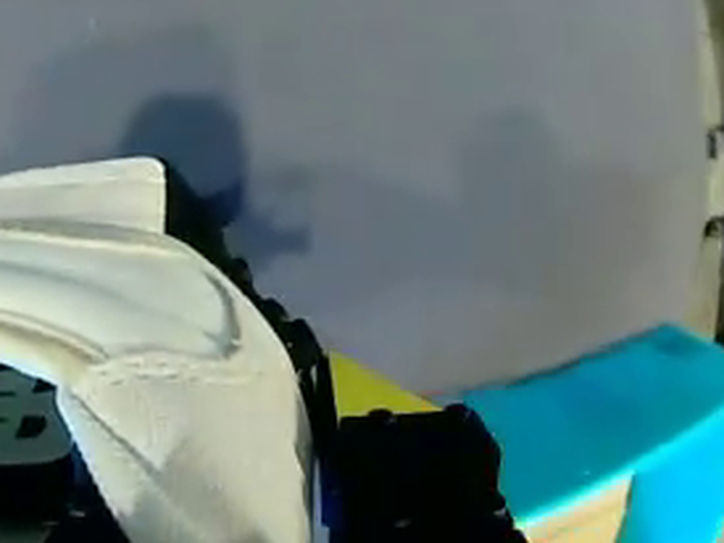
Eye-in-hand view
- viewer distance to pixel (496,417): 387 mm
- range to pixel (677,83): 403 mm
- pixel (519,32) camera depth: 341 mm
- 3D distance between pixel (519,32) and pixel (509,362): 243 mm
